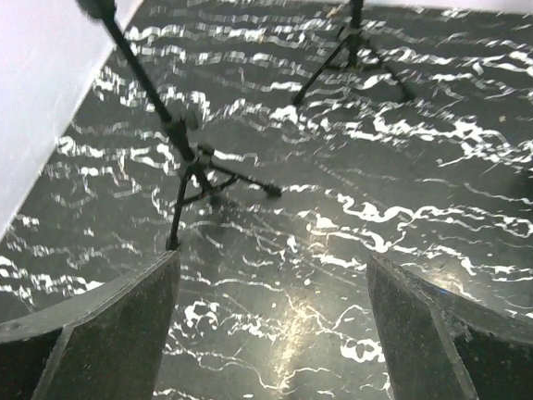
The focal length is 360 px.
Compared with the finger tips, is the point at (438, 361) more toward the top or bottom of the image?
Bottom.
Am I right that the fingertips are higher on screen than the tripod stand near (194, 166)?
No.
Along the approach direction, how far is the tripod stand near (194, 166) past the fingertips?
Approx. 233 mm.
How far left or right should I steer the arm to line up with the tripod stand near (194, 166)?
94 mm to the left.
